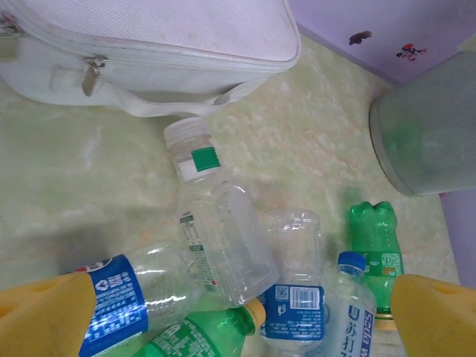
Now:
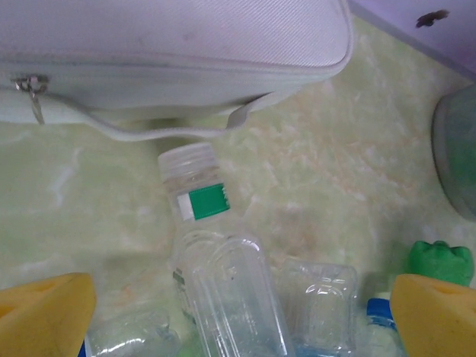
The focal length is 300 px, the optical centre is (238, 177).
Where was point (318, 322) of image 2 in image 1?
[294, 252]
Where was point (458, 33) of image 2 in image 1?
[380, 49]
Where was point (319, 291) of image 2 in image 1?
[292, 227]
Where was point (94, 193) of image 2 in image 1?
[114, 160]
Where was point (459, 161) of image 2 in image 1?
[391, 145]
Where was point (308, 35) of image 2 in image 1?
[269, 39]
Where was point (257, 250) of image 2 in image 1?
[244, 193]
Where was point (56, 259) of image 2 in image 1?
[89, 209]
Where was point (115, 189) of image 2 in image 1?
[129, 157]
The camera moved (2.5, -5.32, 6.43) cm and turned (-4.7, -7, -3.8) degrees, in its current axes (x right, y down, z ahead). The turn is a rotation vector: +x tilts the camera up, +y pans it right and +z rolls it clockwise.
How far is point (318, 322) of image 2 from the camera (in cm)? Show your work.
Match in image 1: (294, 252)
Lens distortion: small
With the camera's turn undone = (294, 252) rotated by (4.7, 7, 3.8) degrees = (327, 233)
Shift in y = 233 - 322 = -89 px
Pixels from centre = 233 - 177 = 56 px
Depth = (focal length × move down - pixels from centre × move ahead) / shift = (300 × (-5.32) - 56 × 6.43) / (-89) = (-1596 - 360.08) / (-89) = -1956.08 / (-89) = 22.0 cm
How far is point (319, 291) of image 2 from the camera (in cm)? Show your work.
Match in image 1: (292, 227)
Lens distortion: small
With the camera's turn undone = (292, 227) rotated by (4.7, 7, 3.8) degrees = (327, 208)
Shift in y = 208 - 291 = -83 px
Pixels from centre = 208 - 177 = 31 px
Depth = (focal length × move down - pixels from centre × move ahead) / shift = (300 × (-5.32) - 31 × 6.43) / (-83) = (-1596 - 199.33) / (-83) = -1795.33 / (-83) = 21.6 cm
